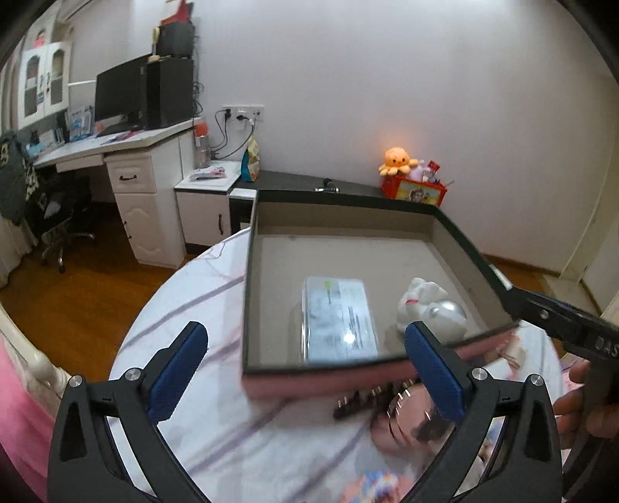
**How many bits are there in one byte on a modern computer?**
Eight bits

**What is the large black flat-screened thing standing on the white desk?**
A computer monitor

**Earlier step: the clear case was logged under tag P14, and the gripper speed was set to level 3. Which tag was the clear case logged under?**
The clear case was logged under tag P14.

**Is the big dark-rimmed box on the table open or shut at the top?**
Open

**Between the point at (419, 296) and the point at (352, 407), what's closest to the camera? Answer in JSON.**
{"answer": "point at (352, 407)"}

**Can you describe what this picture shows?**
A gripper with blue pads is held over a round table with a light cloth, where a dark-rimmed box holds a clear rectangular case and a white object, with a desk and monitor in the background.

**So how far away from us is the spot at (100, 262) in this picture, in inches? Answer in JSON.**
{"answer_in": 44.3}

